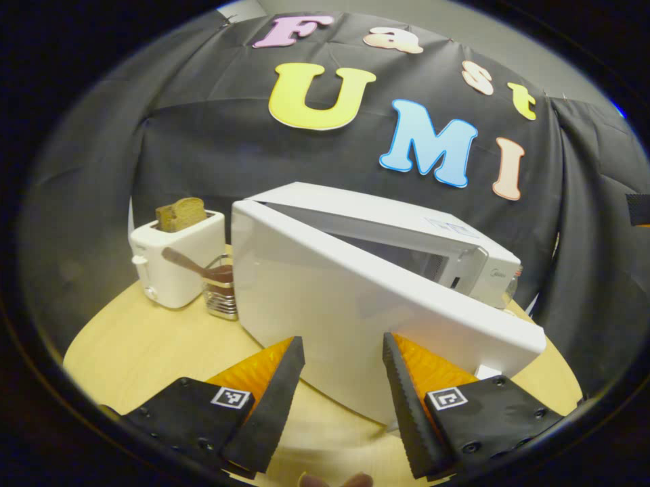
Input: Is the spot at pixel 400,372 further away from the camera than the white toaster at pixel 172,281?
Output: no
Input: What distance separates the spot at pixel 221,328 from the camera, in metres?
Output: 0.348 metres
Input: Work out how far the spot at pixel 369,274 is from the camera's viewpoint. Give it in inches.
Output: 5.4 inches
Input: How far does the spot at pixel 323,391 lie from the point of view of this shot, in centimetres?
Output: 22.6 centimetres
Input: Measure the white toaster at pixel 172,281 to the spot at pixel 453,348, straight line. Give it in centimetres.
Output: 44.8 centimetres
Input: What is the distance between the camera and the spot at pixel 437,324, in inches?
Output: 4.3 inches
